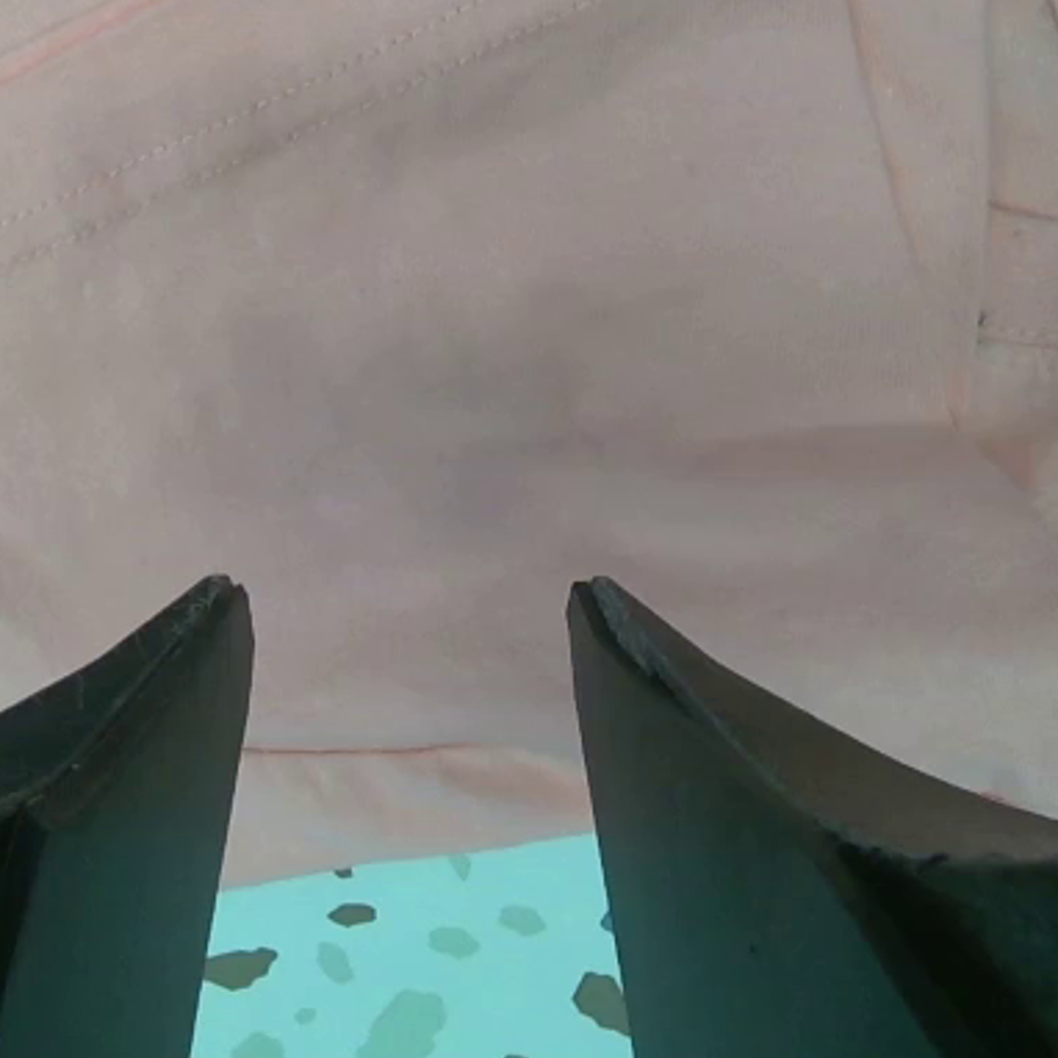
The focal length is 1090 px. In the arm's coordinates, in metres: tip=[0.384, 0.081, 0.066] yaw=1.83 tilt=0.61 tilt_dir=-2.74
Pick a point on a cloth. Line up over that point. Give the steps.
Cloth: at (729, 203)
Going straight down, the gripper lands at: (438, 488)
Offset right in the picture ≈ 0.049 m
Offset up in the picture ≈ 0.052 m
Picture right, in the arm's axes = (cos(yaw), sin(yaw)) = (cos(1.83), sin(1.83)) = (-0.256, 0.967)
Picture up, in the arm's axes = (-sin(yaw), cos(yaw)) = (-0.967, -0.256)
Move = offset right · picture right + offset up · picture up = 0.049 · (-0.256, 0.967) + 0.052 · (-0.967, -0.256) = (-0.063, 0.034) m
Goal = tip + move = (0.384, 0.081) + (-0.063, 0.034) = (0.321, 0.115) m
Distance to move = √((-0.063)² + 0.034²) = 0.072 m
Already lined up (within 0.02 m)? 0.072 ≥ 0.02, so no
